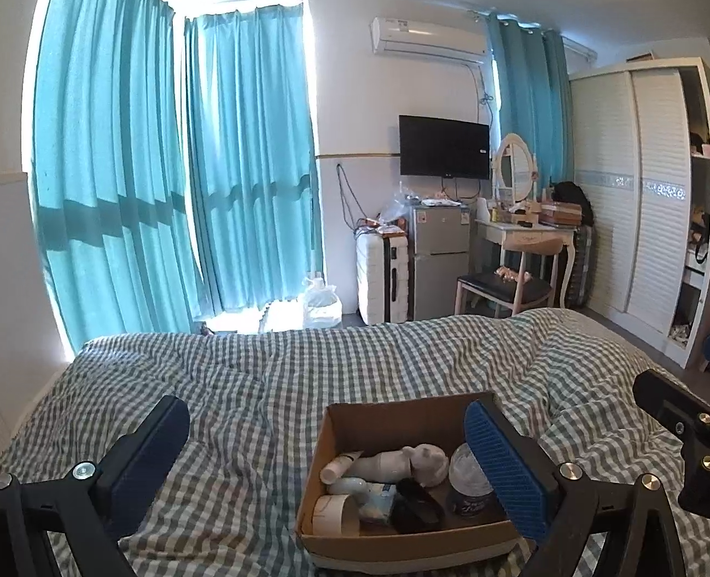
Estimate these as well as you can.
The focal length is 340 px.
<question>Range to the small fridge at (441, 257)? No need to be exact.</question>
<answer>Around 213 cm.</answer>
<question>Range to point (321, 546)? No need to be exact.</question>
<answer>Around 23 cm.</answer>
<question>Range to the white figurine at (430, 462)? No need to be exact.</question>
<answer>Around 36 cm.</answer>
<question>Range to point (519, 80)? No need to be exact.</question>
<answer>Around 217 cm.</answer>
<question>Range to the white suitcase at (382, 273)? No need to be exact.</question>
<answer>Around 208 cm.</answer>
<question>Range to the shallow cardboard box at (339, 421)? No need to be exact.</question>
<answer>Around 41 cm.</answer>
